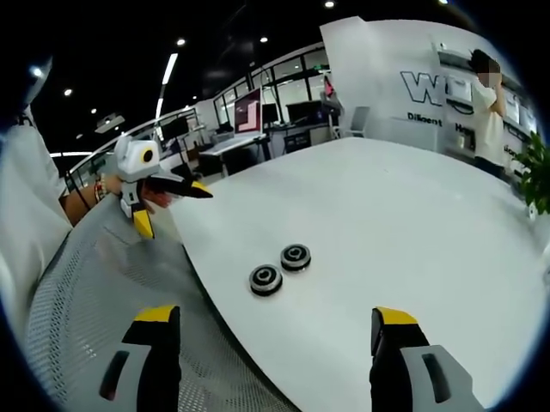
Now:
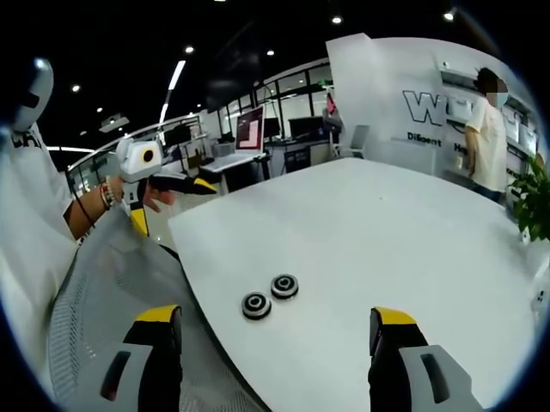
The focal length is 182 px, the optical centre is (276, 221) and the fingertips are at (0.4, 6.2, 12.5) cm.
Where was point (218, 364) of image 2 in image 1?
[228, 352]
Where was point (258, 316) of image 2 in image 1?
[267, 291]
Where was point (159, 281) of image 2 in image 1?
[164, 270]
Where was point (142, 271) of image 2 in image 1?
[146, 263]
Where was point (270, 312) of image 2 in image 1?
[280, 285]
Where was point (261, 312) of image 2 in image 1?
[271, 287]
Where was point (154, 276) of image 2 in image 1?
[159, 267]
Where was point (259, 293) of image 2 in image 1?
[268, 265]
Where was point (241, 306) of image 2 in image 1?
[249, 281]
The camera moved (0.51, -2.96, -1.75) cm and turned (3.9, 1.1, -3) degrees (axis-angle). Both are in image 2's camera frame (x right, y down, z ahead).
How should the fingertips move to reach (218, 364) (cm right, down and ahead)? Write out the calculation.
Same point in image 1: (228, 352)
Lens distortion: too large to triangulate
Depth ≈ 17.7 cm
Right of the camera ≈ -7.7 cm
Down from the camera ≈ 19.0 cm
From the fingertips = (right, down, depth) - fingertips = (-7.7, 19.0, 17.7) - (0.4, 6.2, 12.5) = (-8.1, 12.8, 5.2) cm
If I closed now, would that point be between the fingertips? no
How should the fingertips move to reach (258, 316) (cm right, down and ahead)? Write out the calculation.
Same point in image 1: (267, 291)
Lens distortion: too large to triangulate
Depth ≈ 22.6 cm
Right of the camera ≈ -2.5 cm
Down from the camera ≈ 13.1 cm
From the fingertips = (right, down, depth) - fingertips = (-2.5, 13.1, 22.6) - (0.4, 6.2, 12.5) = (-2.9, 6.9, 10.1) cm
If I closed now, would that point be between the fingertips? no
